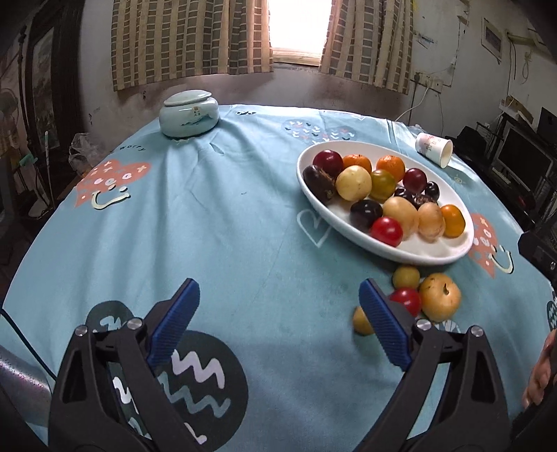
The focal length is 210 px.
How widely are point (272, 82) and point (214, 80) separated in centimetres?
29.0

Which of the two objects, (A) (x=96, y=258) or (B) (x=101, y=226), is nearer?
(A) (x=96, y=258)

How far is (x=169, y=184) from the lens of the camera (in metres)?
0.257

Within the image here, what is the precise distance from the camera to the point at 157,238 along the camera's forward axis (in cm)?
19.3

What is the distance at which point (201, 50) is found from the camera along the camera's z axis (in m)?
0.673

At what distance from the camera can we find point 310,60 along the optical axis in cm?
80.8

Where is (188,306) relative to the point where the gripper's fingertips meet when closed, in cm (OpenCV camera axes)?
(-4.6, 1.0, -3.4)

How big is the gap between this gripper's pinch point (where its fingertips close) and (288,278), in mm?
49

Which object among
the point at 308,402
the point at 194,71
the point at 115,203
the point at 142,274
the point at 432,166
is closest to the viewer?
the point at 308,402

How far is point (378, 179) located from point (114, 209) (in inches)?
13.26

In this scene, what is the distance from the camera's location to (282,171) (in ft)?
0.957

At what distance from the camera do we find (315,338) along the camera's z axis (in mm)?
138

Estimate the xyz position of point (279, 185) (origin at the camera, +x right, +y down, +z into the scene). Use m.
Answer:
(0.001, -0.044, 0.270)

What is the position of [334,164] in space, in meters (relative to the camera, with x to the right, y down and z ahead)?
(0.071, -0.071, 0.258)

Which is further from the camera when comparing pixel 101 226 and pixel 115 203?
pixel 115 203

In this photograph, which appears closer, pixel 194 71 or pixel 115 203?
pixel 115 203

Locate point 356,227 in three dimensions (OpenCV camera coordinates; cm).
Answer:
(8.1, 0.8, 21.2)

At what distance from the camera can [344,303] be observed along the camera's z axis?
0.160 meters

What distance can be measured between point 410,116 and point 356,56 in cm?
50.5

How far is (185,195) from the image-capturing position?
0.245m

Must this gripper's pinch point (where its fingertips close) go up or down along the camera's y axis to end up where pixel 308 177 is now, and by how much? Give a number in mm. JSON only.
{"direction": "up", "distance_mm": 79}

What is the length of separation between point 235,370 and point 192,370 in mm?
30

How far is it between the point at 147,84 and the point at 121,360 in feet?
4.213

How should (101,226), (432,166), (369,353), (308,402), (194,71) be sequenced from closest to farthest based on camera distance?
(308,402), (369,353), (101,226), (432,166), (194,71)

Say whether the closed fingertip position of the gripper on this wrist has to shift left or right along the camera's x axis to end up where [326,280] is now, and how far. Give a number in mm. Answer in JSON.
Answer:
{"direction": "right", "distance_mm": 42}

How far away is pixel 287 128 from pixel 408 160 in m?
0.256

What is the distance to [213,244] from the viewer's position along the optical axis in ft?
0.643
